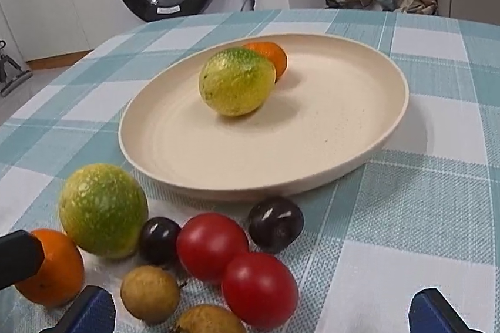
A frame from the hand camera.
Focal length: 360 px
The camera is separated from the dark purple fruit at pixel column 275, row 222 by 6.3 in.
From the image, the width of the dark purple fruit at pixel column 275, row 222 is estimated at 1.0 in.
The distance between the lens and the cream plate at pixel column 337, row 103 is 9.6 in.
